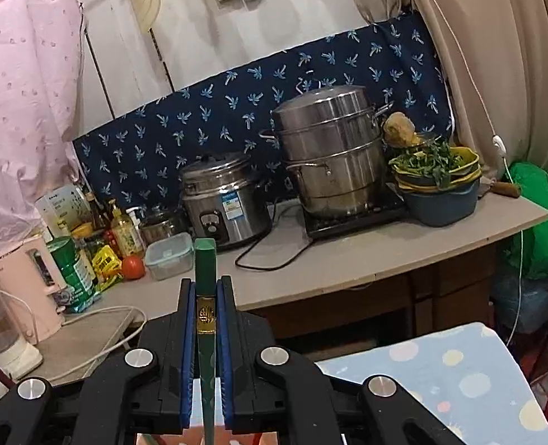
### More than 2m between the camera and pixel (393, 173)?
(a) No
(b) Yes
(a)

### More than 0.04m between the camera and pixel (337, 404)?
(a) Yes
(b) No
(a)

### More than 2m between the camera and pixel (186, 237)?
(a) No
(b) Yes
(a)

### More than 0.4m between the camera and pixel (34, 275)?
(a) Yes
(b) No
(a)

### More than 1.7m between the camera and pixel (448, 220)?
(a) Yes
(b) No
(b)

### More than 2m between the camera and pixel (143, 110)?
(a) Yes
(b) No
(b)

